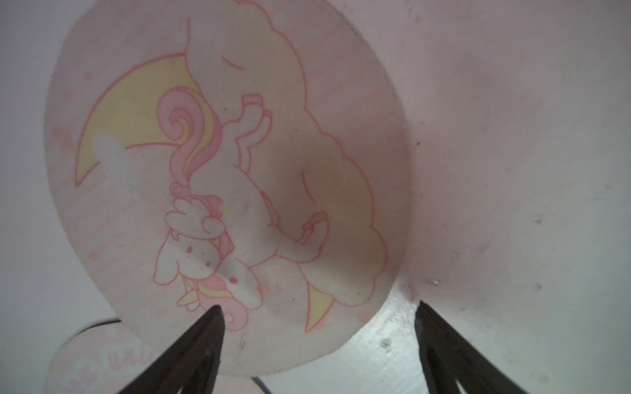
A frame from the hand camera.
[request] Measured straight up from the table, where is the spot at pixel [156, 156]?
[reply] ~0.000 m
